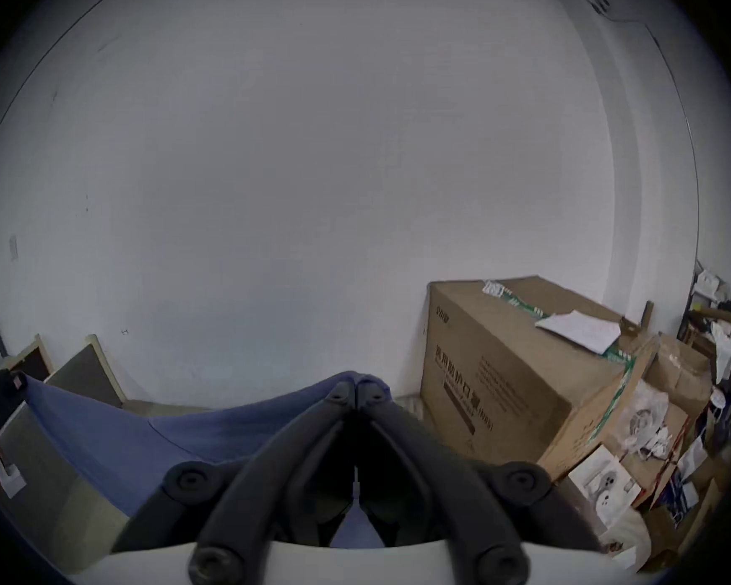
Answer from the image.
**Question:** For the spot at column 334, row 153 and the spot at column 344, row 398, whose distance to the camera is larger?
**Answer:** The more distant is the spot at column 334, row 153.

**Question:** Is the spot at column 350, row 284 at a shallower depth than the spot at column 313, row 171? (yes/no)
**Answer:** no

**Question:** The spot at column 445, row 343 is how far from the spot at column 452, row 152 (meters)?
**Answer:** Close to 0.623 m.

